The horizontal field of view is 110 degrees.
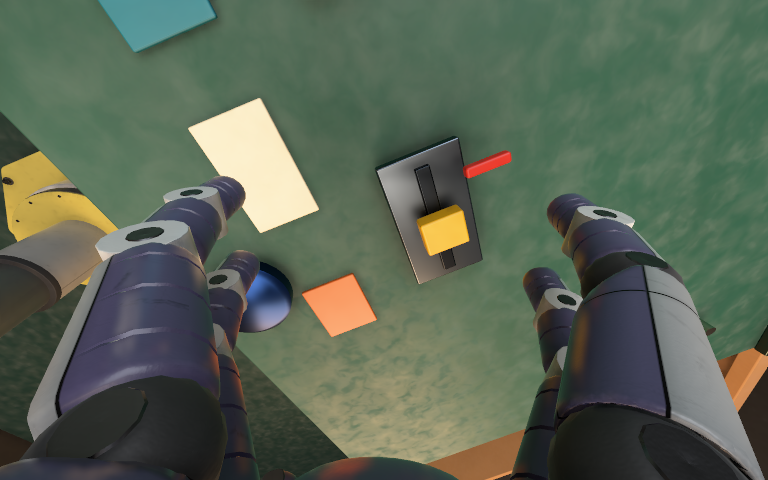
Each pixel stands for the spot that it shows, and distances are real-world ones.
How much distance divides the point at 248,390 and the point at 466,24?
190.6cm

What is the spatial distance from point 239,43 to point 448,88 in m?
0.207

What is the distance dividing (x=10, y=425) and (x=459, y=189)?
2545mm

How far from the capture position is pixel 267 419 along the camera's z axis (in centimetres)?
173.1

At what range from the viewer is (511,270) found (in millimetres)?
433

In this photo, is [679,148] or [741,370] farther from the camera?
[741,370]

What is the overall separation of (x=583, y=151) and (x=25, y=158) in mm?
1460

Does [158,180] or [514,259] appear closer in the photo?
[158,180]

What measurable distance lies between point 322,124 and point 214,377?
27.5 cm

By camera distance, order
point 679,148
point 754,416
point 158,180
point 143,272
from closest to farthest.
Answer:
point 143,272 → point 158,180 → point 679,148 → point 754,416

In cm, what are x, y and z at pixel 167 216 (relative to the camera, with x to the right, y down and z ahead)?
(-9.5, -1.0, 11.9)

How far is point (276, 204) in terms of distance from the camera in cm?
32.1

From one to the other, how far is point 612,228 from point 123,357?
6.94 inches

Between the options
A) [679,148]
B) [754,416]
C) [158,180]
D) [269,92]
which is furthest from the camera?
[754,416]

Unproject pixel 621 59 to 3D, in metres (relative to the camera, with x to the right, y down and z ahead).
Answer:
(0.267, -0.203, 0.305)

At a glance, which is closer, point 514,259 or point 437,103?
point 437,103

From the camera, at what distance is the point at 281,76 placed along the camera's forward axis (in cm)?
26.5

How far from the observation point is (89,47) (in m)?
0.234

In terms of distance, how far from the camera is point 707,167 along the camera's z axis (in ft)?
1.295

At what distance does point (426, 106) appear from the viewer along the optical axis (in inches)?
11.72

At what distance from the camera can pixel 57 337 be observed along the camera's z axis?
3.978 ft

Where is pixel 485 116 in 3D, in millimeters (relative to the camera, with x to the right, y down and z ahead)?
(117, -142, 312)

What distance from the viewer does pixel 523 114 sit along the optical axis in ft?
1.043
